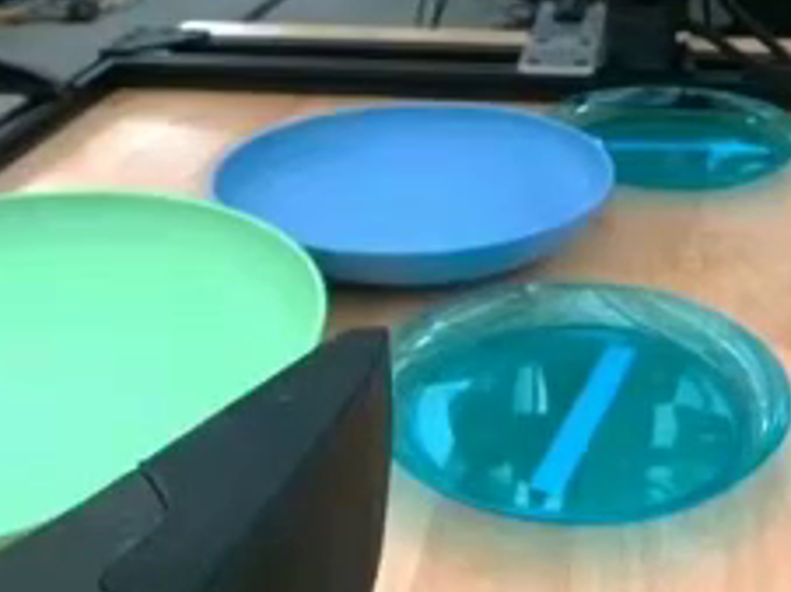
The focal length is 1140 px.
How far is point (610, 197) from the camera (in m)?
0.603
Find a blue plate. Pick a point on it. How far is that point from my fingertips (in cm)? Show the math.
Where the fingertips would meet: at (618, 396), depth ≈ 11.0 cm
Blue plate: at (428, 197), depth ≈ 59.6 cm
Ahead = object depth − fingertip depth = 59.6 − 11.0 = 48.6 cm
Right of the fingertips ≈ -5.5 cm
Down from the fingertips ≈ -1.9 cm
Straight-line distance = √(ahead² + right² + down²) = √(48.6² + (-5.5)² + (-1.9)²) = 48.9 cm
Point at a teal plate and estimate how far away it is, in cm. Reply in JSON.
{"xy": [593, 401], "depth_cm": 42.9}
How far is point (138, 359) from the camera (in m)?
0.456
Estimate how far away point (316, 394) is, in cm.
8.8
